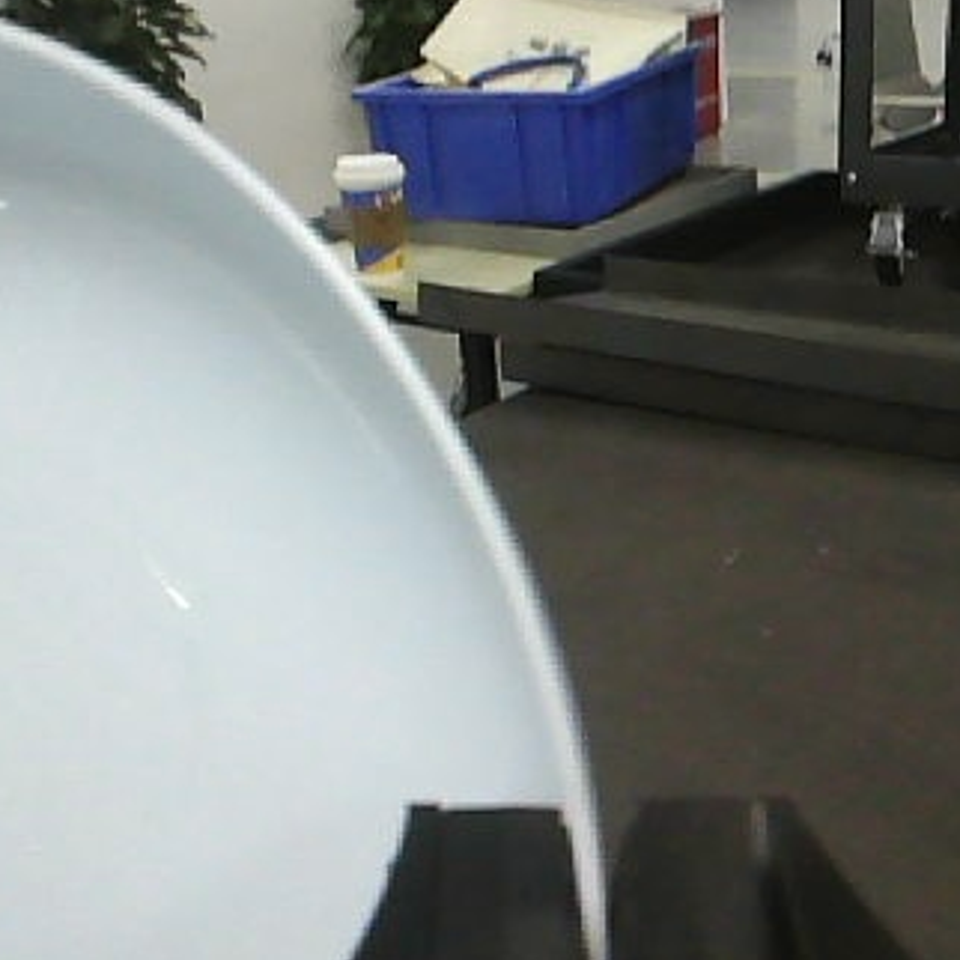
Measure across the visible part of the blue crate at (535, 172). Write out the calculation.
Actual size: about 15.0 cm
Opposite edges: (528, 95), (541, 222)
Size in the image = sqrt((541 - 528)^2 + (222 - 95)^2) = 128 px
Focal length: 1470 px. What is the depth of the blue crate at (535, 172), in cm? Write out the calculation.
Distance from the camera = focal length * actual size / size in the image = 1470 * 15.0 / 128 = 172.3 cm
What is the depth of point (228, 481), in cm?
17.0
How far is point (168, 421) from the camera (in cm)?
17.2
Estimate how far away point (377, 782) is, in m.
0.161
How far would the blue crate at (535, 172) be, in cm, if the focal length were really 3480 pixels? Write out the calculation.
Distance from the camera = focal length * actual size / size in the image = 3480 * 15.0 / 128 = 407.8 cm
